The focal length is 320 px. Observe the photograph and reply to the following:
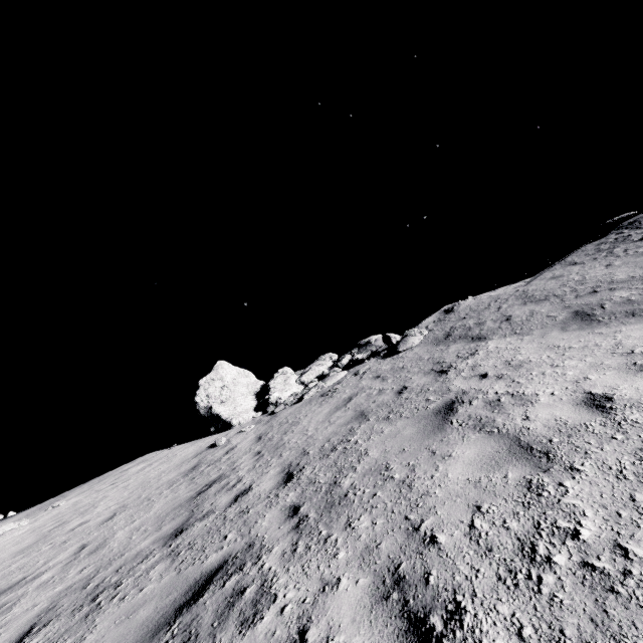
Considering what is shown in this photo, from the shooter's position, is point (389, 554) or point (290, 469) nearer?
point (389, 554)

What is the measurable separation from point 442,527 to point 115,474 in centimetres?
1475

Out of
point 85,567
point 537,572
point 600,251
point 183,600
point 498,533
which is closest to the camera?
point 537,572

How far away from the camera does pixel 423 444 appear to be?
15.1 feet

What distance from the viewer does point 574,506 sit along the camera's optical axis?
2.55 metres

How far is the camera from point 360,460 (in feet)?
16.9

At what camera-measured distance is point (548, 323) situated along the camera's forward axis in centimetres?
748

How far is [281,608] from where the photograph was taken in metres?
2.88

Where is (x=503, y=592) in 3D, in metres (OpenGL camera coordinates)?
(1.22, -1.81, -2.15)

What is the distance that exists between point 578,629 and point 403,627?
3.45ft

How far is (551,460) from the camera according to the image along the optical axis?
316 cm

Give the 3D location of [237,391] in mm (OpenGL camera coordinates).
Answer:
(-3875, -3226, -14852)

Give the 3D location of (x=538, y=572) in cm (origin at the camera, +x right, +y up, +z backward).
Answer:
(147, -170, -218)

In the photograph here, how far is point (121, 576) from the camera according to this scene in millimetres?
5012

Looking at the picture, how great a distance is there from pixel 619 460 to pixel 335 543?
2.80 m

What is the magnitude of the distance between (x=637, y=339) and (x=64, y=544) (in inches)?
487

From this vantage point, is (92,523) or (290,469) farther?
(92,523)

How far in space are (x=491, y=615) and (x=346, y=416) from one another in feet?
19.6

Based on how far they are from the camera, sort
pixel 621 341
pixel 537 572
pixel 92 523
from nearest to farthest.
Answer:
1. pixel 537 572
2. pixel 621 341
3. pixel 92 523

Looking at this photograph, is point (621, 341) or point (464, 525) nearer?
point (464, 525)

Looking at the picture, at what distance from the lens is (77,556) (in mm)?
6715

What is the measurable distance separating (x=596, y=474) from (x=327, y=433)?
5.30m

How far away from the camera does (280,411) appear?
12.4 metres
